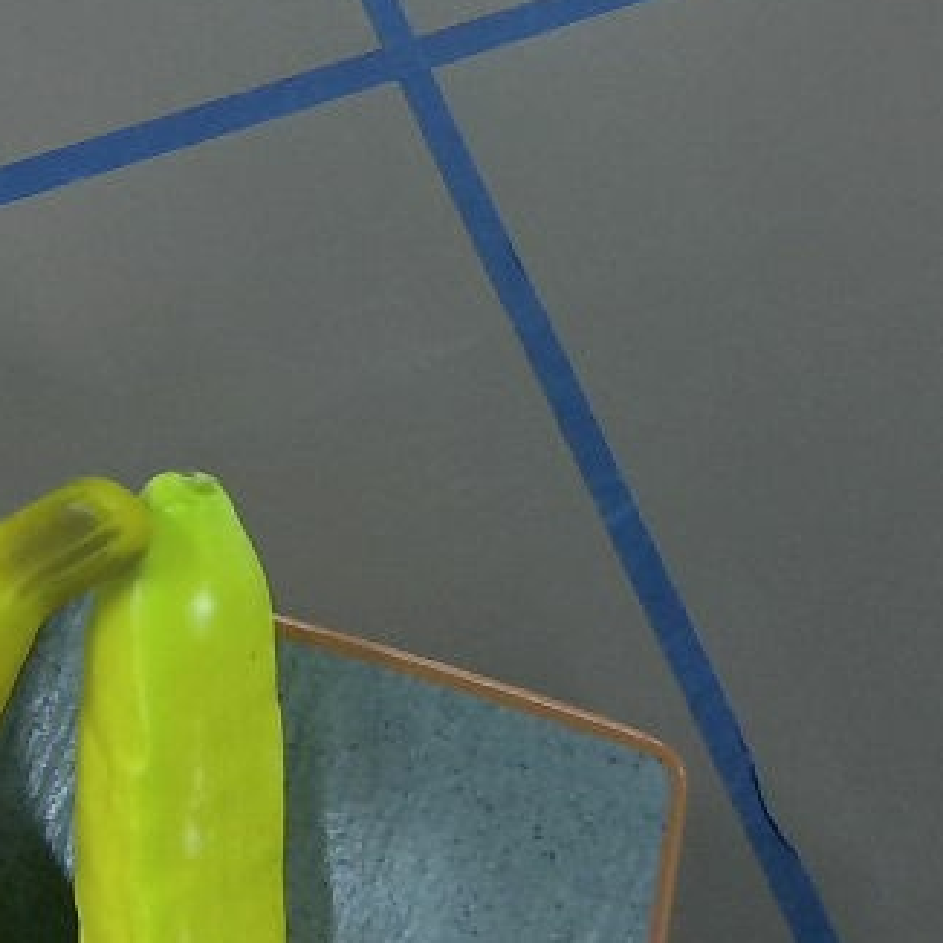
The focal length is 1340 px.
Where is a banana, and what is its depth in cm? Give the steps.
Pixel: (177, 796)
Edge pixels: (79, 763), (282, 755)
Size in the image = √((282 − 79)² + (763 − 755)²) = 203 px
True size ≈ 3.6 cm
Depth = focal length × true size ÷ size in the image = 1340 × 3.6 ÷ 203 = 23.8 cm
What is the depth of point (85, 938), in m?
0.241
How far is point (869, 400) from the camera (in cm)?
36.9
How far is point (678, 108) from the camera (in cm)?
38.5
